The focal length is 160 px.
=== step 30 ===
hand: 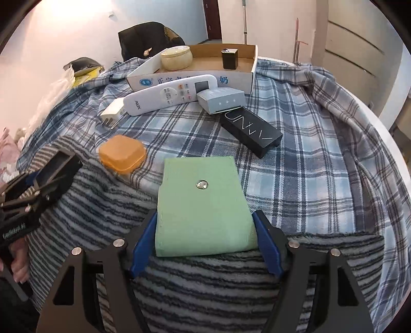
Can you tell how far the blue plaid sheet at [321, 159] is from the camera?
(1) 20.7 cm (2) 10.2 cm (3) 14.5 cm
(3)
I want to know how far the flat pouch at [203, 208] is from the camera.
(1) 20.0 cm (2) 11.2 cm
(2)
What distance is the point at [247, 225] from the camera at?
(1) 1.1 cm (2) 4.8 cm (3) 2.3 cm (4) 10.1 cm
(4)
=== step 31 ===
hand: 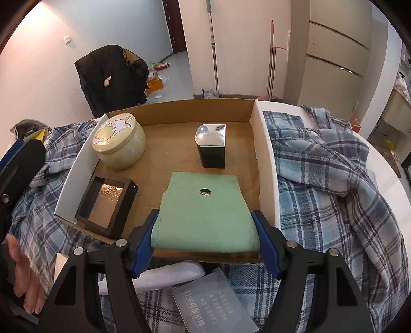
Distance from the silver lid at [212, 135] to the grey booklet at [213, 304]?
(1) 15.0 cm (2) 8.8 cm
(1)
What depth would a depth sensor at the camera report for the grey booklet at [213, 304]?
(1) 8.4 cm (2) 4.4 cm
(1)
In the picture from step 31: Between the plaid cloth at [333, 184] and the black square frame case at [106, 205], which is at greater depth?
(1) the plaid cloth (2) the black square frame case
(2)
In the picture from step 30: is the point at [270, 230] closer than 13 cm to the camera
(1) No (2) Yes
(2)
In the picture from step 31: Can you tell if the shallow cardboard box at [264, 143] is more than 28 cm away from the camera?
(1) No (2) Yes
(1)
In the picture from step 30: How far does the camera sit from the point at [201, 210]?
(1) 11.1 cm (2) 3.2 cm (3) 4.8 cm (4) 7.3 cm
(1)
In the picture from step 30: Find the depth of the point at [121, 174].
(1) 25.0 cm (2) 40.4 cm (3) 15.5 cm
(3)
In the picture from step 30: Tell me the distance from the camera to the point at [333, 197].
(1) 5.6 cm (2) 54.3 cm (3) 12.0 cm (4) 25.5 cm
(3)
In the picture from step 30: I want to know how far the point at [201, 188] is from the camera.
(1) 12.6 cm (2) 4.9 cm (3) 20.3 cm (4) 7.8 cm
(1)
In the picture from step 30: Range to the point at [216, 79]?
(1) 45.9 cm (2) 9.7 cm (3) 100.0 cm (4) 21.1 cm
(4)
